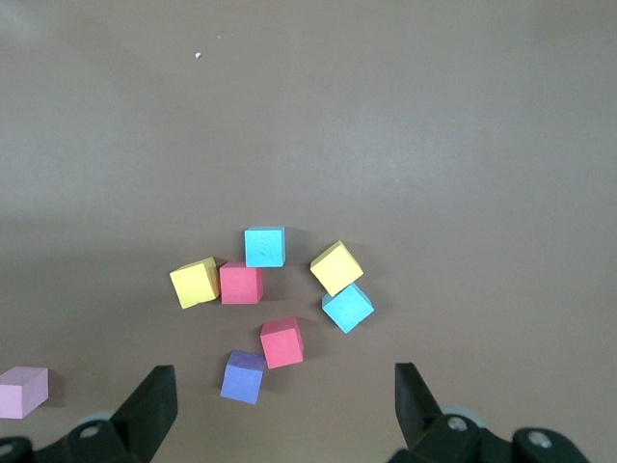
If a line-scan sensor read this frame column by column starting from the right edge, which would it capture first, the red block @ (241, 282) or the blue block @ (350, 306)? The blue block.
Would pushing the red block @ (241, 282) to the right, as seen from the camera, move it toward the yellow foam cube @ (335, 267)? Yes.
